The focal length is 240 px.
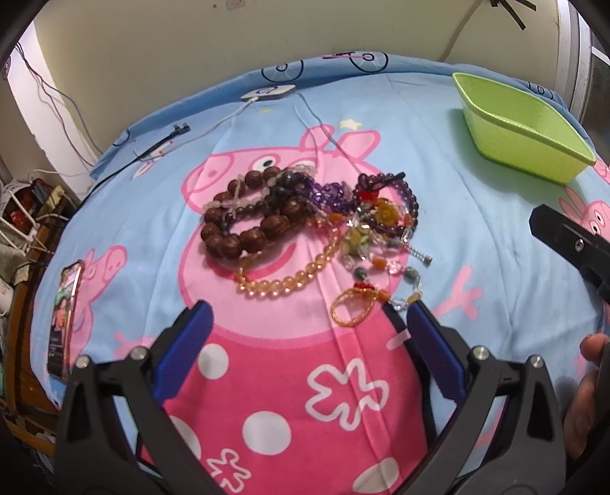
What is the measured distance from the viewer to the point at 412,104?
0.259 metres

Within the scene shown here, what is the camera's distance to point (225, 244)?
151 mm

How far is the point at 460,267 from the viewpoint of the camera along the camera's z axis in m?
0.124

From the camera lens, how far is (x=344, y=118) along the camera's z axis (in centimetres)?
25.3

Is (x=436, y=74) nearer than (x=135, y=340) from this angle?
No

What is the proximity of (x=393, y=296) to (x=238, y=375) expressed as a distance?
102 mm

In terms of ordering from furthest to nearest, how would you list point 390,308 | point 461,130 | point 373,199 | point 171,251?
point 461,130, point 171,251, point 373,199, point 390,308

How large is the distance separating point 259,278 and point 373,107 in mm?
257

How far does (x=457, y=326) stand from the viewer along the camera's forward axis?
10.5 cm

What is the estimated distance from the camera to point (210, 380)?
0.386 feet

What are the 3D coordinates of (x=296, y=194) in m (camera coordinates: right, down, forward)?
(-0.008, -0.032, 0.158)

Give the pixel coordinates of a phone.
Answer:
(63, 308)

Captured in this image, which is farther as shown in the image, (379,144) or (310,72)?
(310,72)

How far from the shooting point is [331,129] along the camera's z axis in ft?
0.793

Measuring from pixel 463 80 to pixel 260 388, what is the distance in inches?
15.75

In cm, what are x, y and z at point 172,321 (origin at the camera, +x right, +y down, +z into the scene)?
(-9.9, 5.8, 14.4)

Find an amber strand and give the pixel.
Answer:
(289, 274)

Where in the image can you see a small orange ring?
(352, 306)

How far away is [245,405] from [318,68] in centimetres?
46.1

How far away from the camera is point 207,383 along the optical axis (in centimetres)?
11.7
